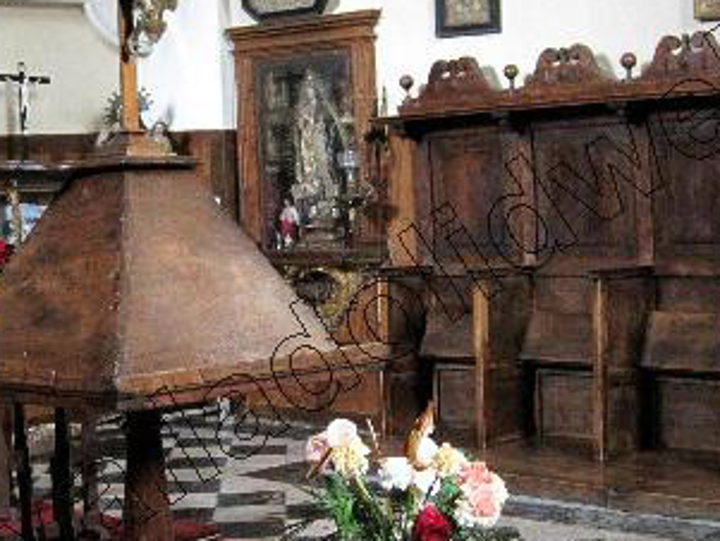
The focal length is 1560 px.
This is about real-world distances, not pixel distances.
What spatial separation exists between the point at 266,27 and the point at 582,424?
3.27 m

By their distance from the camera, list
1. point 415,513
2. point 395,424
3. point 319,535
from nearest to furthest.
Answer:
point 415,513 < point 319,535 < point 395,424

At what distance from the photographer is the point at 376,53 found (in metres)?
9.02

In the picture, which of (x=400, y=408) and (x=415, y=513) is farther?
(x=400, y=408)

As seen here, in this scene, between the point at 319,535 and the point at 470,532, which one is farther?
the point at 319,535

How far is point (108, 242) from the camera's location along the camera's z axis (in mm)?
3238

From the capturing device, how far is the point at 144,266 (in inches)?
125

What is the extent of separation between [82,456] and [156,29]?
4.42m

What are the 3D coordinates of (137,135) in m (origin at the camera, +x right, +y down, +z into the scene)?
(-0.49, -0.30, 3.46)

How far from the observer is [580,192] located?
25.8 ft

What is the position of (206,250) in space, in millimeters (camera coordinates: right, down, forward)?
(-326, -43, 3317)

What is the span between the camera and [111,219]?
130 inches

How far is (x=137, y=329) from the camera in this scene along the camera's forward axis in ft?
9.92

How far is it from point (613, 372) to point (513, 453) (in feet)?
2.03

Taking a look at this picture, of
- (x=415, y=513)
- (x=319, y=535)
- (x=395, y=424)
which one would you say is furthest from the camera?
(x=395, y=424)

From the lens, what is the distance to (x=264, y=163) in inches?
377

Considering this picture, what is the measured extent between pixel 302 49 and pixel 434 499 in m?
6.45

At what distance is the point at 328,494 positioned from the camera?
10.4 ft

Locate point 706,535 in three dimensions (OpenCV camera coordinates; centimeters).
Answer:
(137, 105, 625)

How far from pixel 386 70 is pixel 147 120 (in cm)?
177

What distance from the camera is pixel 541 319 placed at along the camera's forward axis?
25.6 feet

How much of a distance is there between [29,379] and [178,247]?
441mm

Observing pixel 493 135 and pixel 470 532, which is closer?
pixel 470 532
